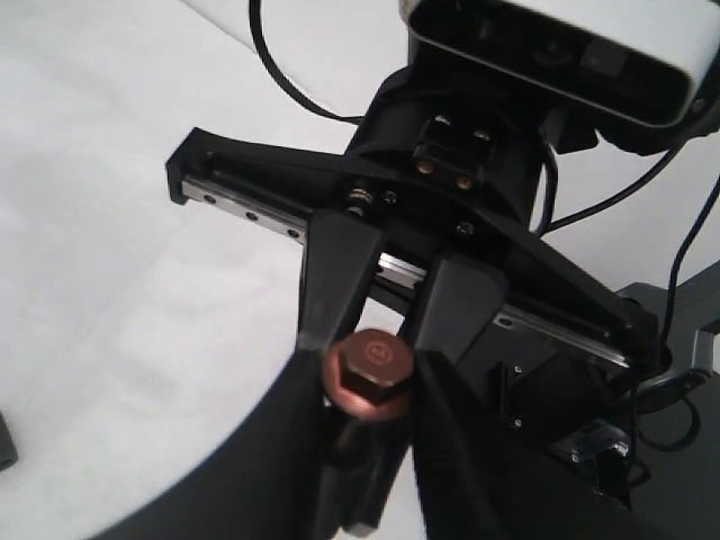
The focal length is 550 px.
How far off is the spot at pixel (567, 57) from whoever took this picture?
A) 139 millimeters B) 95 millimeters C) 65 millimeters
A)
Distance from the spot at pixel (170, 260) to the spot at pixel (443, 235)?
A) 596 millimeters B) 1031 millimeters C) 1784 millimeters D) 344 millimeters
D)
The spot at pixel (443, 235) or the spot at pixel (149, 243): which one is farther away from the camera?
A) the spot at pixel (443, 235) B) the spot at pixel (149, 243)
B)
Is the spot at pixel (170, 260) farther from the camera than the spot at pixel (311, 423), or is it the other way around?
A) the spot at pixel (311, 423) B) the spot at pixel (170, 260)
B)
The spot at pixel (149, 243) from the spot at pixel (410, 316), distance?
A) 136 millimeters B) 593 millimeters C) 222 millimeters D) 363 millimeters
D)
